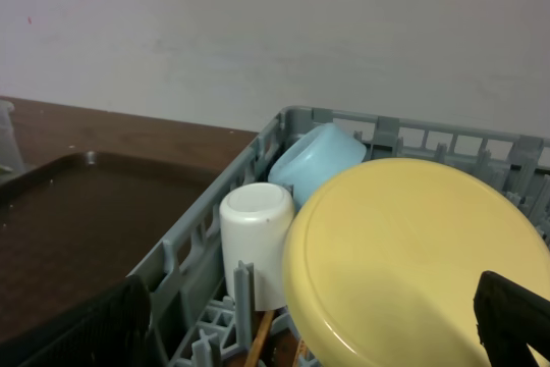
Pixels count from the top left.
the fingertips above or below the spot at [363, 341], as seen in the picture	above
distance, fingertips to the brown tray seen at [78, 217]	0.39 meters
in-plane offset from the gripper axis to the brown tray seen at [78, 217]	0.27 meters to the left; 0.13 meters down
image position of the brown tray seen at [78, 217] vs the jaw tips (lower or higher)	higher
